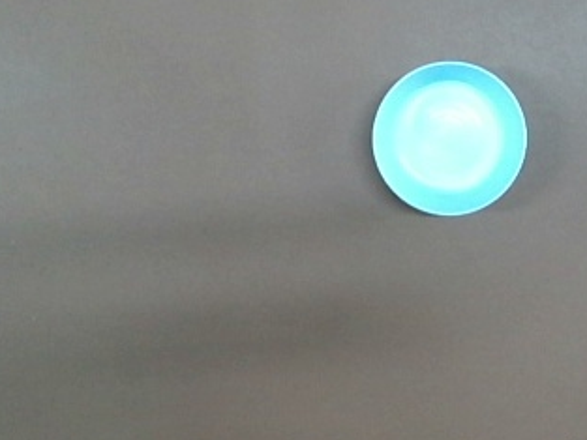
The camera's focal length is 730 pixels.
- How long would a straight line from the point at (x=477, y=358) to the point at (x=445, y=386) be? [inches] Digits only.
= 1.5
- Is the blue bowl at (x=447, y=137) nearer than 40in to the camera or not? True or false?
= true
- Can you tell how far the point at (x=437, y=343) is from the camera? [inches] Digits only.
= 24.3
